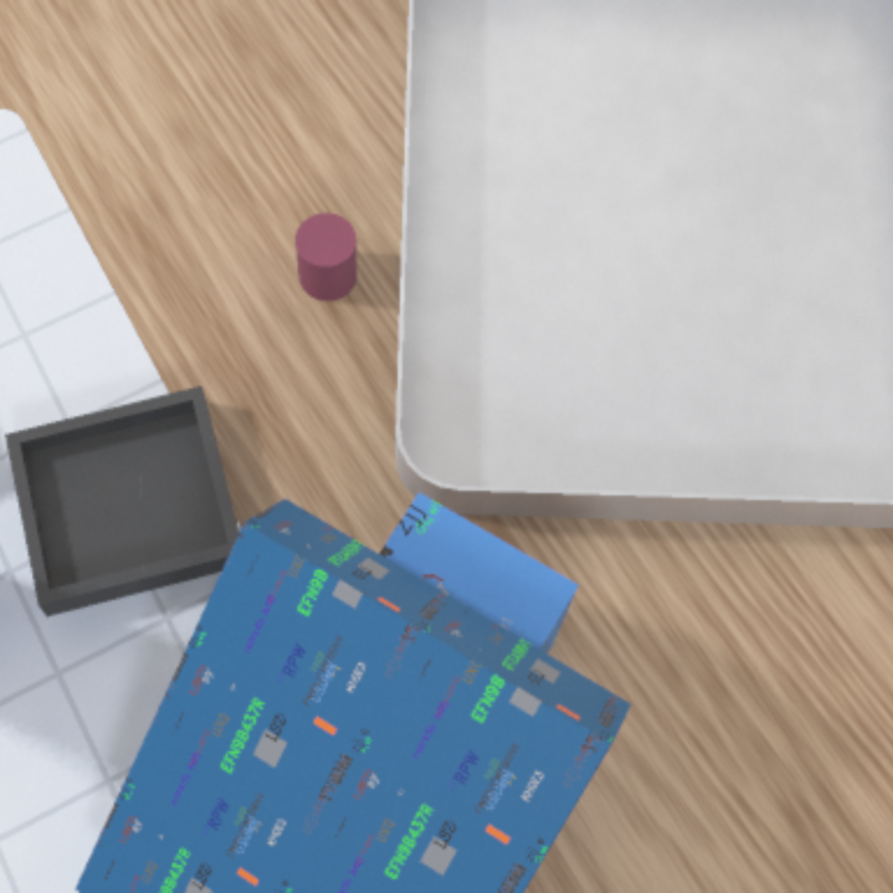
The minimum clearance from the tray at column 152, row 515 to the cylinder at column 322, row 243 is 0.062 m.
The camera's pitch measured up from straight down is 22 degrees.
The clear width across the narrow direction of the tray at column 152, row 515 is 0.060 m.
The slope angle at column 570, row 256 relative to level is 0 degrees.
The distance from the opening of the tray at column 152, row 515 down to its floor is 0.011 m.
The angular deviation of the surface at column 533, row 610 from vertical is 90 degrees.
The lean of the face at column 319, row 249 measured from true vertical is 89 degrees.
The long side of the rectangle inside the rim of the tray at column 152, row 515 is 0.068 m.
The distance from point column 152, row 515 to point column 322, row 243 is 0.125 m.
